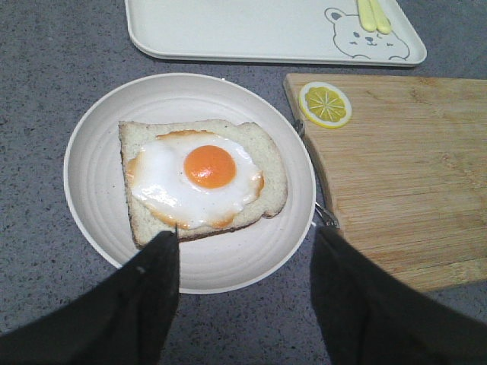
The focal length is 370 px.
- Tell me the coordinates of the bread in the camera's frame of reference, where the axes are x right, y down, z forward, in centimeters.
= -8.9, -2.6, 30.3
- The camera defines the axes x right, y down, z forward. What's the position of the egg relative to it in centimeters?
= -3.8, 1.0, 29.2
